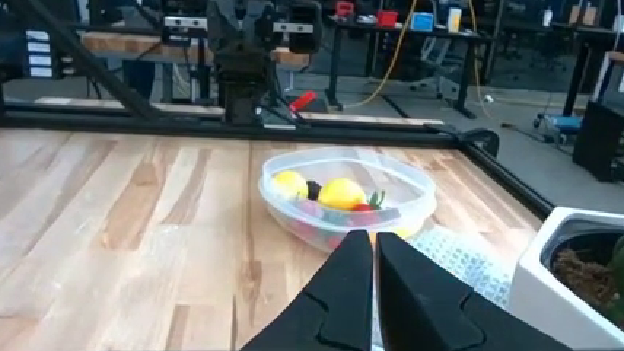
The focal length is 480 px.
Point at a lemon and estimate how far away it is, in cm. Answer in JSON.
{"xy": [343, 194], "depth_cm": 49.8}
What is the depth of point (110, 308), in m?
0.35
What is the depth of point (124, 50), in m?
1.63
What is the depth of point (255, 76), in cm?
72.4
